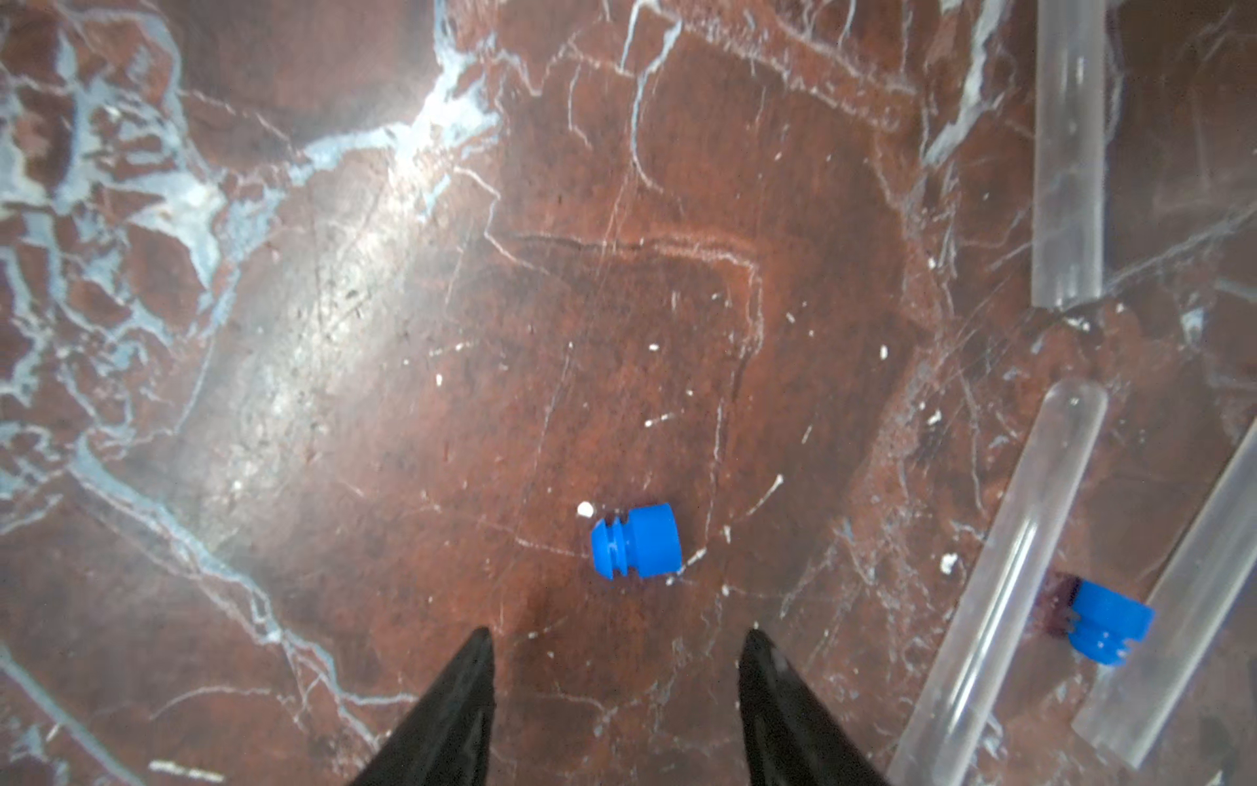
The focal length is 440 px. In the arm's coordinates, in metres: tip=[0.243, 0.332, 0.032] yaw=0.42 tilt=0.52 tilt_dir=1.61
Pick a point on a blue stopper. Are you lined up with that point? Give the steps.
Blue stopper: pixel (639, 544)
Going straight down, the gripper lands at: (598, 602)
Gap right in the picture ≈ 0.009 m
Gap up in the picture ≈ 0.016 m
Picture right, in the arm's axes = (cos(yaw), sin(yaw)) = (cos(0.42), sin(0.42)) = (0.913, 0.408)
Picture up, in the arm's axes = (-sin(yaw), cos(yaw)) = (-0.408, 0.913)
Move = gap right × picture right + gap up × picture up = 0.009 × (0.913, 0.408) + 0.016 × (-0.408, 0.913) = (0.002, 0.018) m
Target = tip + move = (0.243, 0.332) + (0.002, 0.018) = (0.245, 0.350) m
Length of the move = √(0.002² + 0.018²) = 0.018 m
Lined up (within 0.02 m)? 0.018 < 0.02, so yes
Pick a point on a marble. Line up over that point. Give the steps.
Marble: pixel (452, 268)
Going straight down, the gripper lands at: (598, 602)
Gap right in the picture ≈ -0.038 m
Gap up in the picture ≈ 0.080 m
Picture right, in the arm's axes = (cos(yaw), sin(yaw)) = (cos(0.42), sin(0.42)) = (0.913, 0.408)
Picture up, in the arm's axes = (-sin(yaw), cos(yaw)) = (-0.408, 0.913)
Move = gap right × picture right + gap up × picture up = -0.038 × (0.913, 0.408) + 0.080 × (-0.408, 0.913) = (-0.067, 0.058) m
Target = tip + move = (0.243, 0.332) + (-0.067, 0.058) = (0.176, 0.390) m
Length of the move = √((-0.067)² + 0.058²) = 0.089 m
Lined up before moving (within 0.02 m)? 0.089 ≥ 0.02, so no
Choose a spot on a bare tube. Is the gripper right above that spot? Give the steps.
Bare tube: pixel (979, 642)
Going straight down, the gripper lands at: (598, 602)
Gap right in the picture ≈ 0.113 m
Gap up in the picture ≈ -0.017 m
Picture right, in the arm's axes = (cos(yaw), sin(yaw)) = (cos(0.42), sin(0.42)) = (0.913, 0.408)
Picture up, in the arm's axes = (-sin(yaw), cos(yaw)) = (-0.408, 0.913)
Move = gap right × picture right + gap up × picture up = 0.113 × (0.913, 0.408) + (-0.017) × (-0.408, 0.913) = (0.110, 0.031) m
Target = tip + move = (0.243, 0.332) + (0.110, 0.031) = (0.353, 0.363) m
Length of the move = √(0.110² + 0.031²) = 0.114 m
Lined up (within 0.02 m)? 0.114 ≥ 0.02, so no
